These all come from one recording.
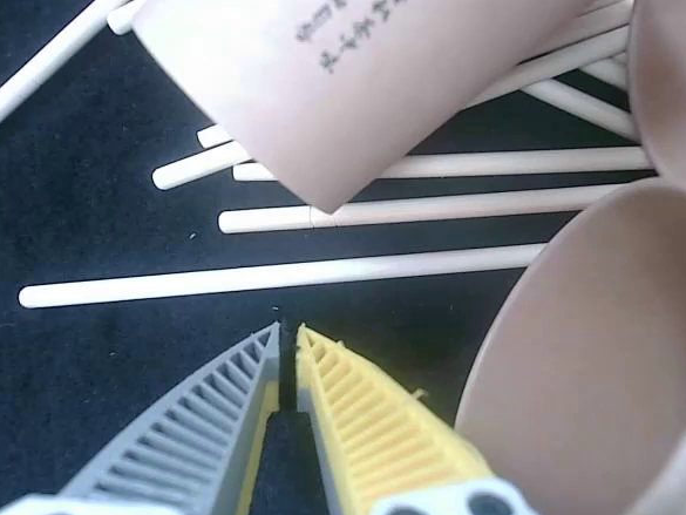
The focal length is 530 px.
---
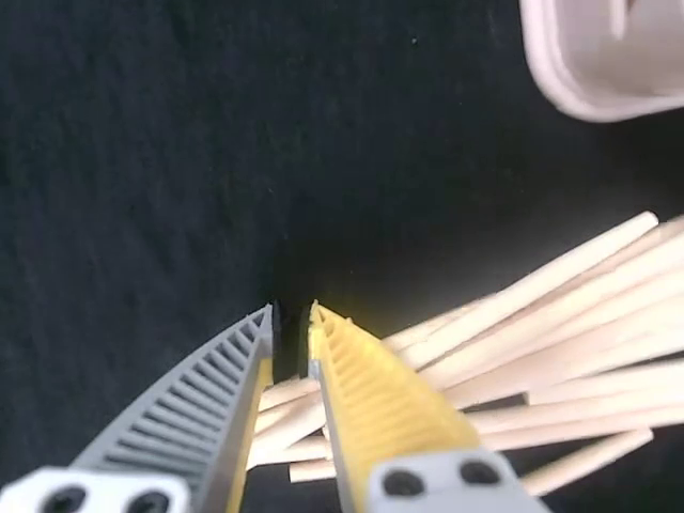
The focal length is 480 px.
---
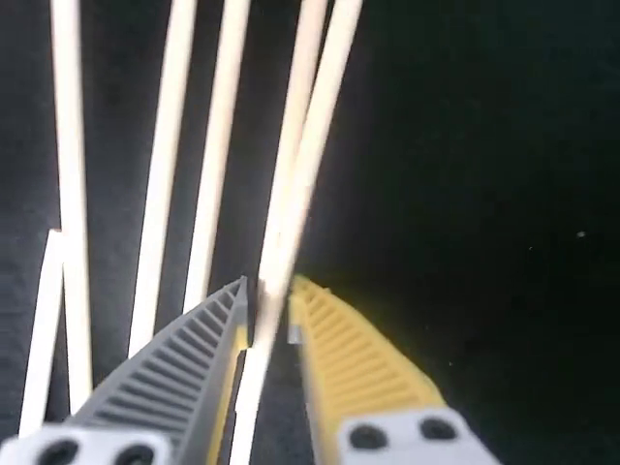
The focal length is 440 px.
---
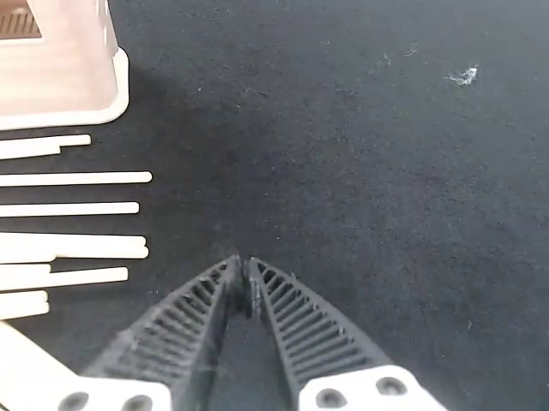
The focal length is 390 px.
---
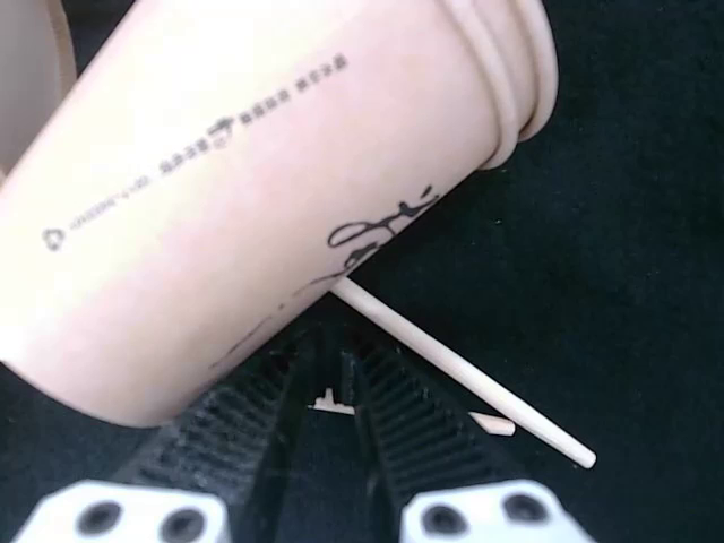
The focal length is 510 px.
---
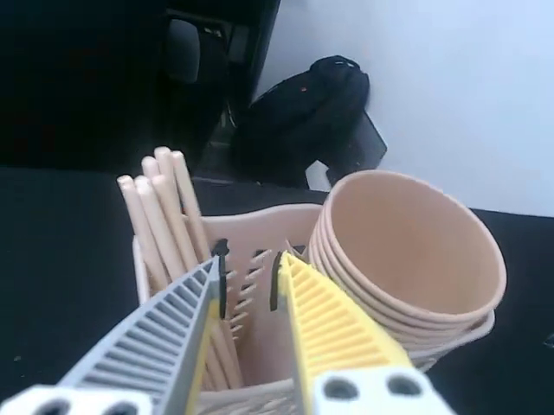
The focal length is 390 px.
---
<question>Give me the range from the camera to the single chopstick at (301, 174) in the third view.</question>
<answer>11.7 cm</answer>
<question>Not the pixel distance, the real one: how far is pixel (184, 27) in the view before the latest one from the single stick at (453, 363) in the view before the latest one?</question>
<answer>9.7 cm</answer>
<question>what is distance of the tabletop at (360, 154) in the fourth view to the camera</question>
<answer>23.1 cm</answer>
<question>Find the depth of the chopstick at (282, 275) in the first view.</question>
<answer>13.9 cm</answer>
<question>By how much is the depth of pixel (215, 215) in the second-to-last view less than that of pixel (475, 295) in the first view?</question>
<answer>4.9 cm</answer>
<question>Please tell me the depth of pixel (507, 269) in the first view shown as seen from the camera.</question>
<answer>13.9 cm</answer>
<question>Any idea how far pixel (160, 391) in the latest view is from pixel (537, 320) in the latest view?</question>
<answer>45.0 cm</answer>
